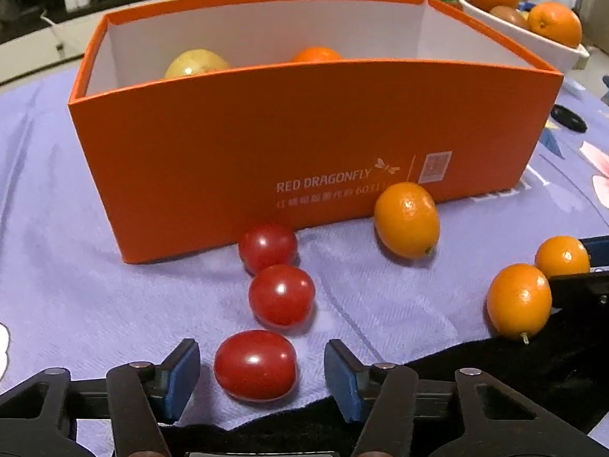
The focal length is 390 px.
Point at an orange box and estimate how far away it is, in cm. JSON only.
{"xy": [433, 99], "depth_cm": 17.6}
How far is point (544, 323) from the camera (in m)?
0.160
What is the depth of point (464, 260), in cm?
21.3
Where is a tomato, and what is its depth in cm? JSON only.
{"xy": [255, 361], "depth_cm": 14.4}
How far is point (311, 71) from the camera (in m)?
0.151
